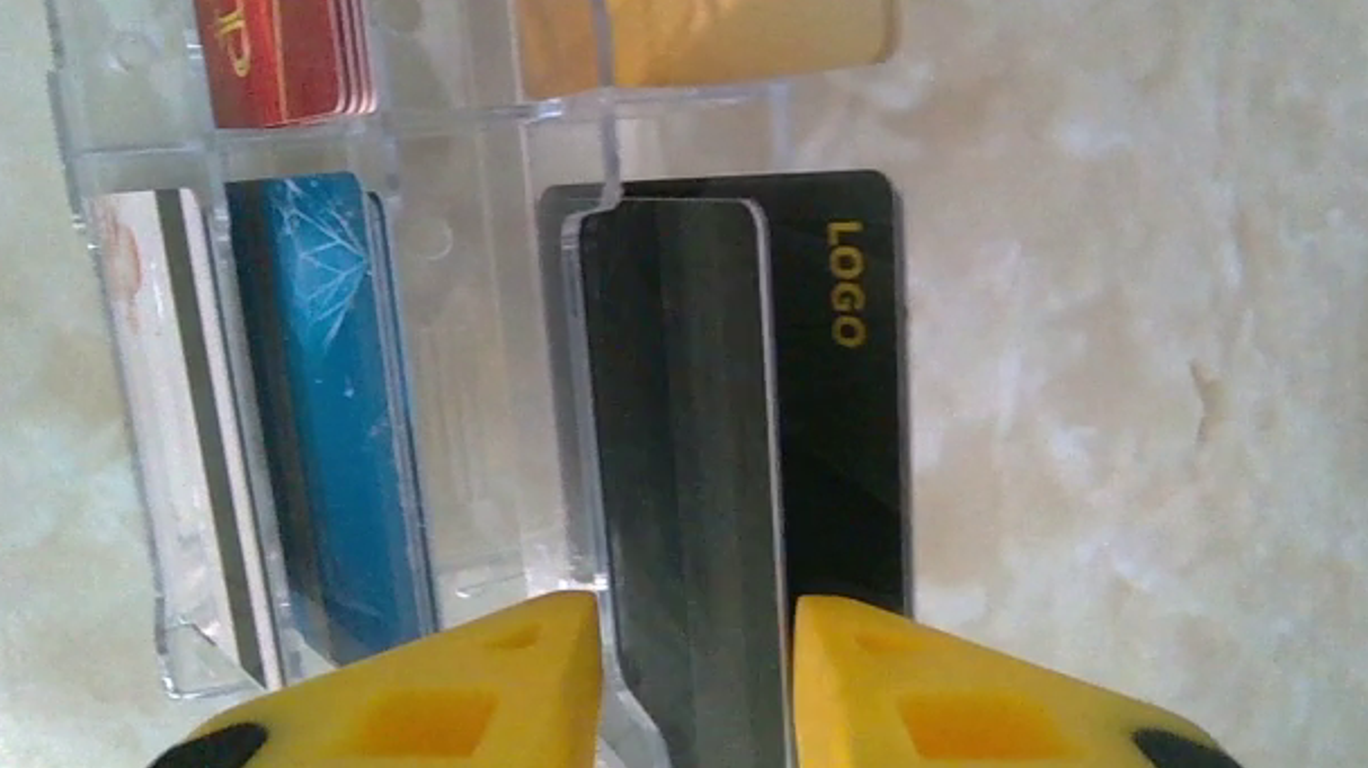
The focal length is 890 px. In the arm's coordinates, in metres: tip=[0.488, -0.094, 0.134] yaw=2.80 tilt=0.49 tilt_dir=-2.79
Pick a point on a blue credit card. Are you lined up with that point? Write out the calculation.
Blue credit card: at (307, 235)
Spot straight below the gripper: (610, 529)
Gap right in the picture ≈ -0.037 m
Gap up in the picture ≈ 0.040 m
Picture right, in the arm's axes = (cos(yaw), sin(yaw)) = (cos(2.80), sin(2.80)) = (-0.942, 0.335)
Picture up, in the arm's axes = (-sin(yaw), cos(yaw)) = (-0.335, -0.942)
Move = gap right × picture right + gap up × picture up = -0.037 × (-0.942, 0.335) + 0.040 × (-0.335, -0.942) = (0.021, -0.050) m
New position = tip + move = (0.488, -0.094) + (0.021, -0.050) = (0.509, -0.144) m
Length of the move = √(0.021² + (-0.050)²) = 0.054 m
Lined up (within 0.02 m)? 0.054 ≥ 0.02, so no
